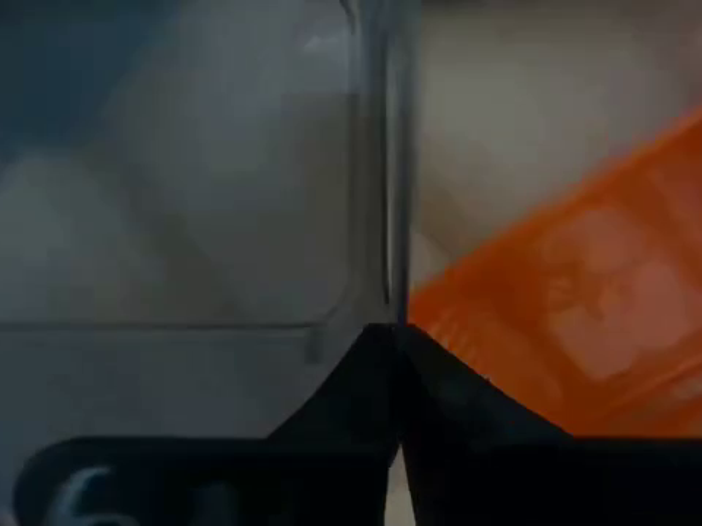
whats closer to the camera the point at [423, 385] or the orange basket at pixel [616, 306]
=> point at [423, 385]
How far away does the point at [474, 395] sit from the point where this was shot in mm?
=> 71
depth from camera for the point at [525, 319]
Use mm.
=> 232
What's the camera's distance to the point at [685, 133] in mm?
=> 213
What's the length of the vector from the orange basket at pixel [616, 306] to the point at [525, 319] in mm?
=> 41
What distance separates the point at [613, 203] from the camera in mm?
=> 222
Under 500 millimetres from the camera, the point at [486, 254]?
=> yes
